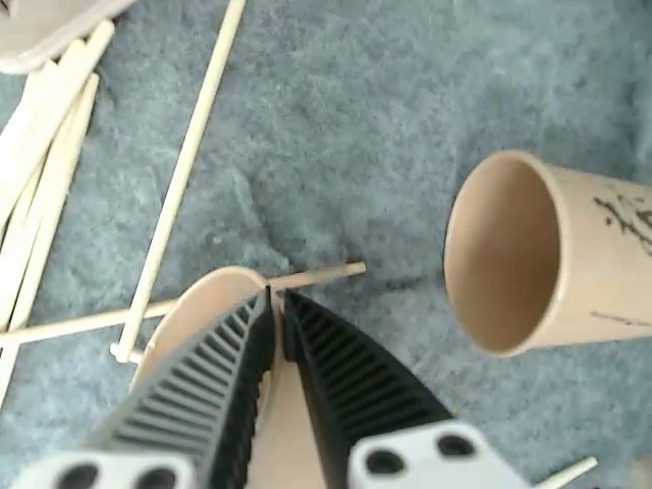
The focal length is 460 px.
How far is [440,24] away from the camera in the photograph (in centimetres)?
18.0

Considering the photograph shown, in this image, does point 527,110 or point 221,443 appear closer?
point 221,443

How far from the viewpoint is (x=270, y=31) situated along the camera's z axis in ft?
0.60

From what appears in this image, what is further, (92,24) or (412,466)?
(92,24)

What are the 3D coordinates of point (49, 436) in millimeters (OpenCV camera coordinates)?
(-128, 87, 213)

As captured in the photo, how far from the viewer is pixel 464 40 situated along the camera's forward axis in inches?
7.11

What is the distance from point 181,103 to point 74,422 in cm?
15.2

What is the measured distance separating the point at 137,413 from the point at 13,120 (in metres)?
0.17

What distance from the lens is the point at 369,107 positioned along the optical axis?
185 millimetres

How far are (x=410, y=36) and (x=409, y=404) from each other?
0.15m

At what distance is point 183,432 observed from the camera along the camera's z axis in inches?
3.27

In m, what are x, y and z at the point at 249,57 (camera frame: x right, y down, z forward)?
(-0.031, -0.076, 0.183)

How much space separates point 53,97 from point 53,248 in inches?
2.46

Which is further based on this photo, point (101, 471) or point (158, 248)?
point (158, 248)

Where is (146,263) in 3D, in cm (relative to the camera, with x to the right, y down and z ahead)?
(-7.8, 0.7, 19.9)

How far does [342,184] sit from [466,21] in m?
0.08

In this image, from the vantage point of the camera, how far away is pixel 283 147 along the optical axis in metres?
0.19

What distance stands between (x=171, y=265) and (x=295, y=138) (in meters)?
0.08

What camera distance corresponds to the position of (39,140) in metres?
0.19

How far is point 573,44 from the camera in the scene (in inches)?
7.10

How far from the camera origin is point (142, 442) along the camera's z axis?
0.265 ft
